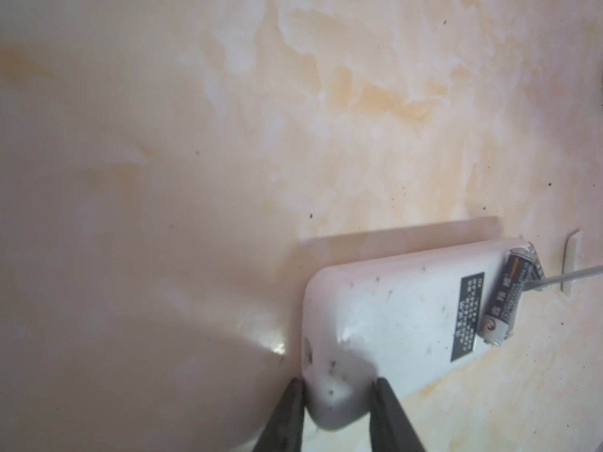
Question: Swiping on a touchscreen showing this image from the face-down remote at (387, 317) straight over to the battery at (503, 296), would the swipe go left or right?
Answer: Right.

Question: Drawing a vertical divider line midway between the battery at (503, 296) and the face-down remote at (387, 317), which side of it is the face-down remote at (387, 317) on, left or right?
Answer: Left.

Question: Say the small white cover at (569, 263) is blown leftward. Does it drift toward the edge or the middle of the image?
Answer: The middle.

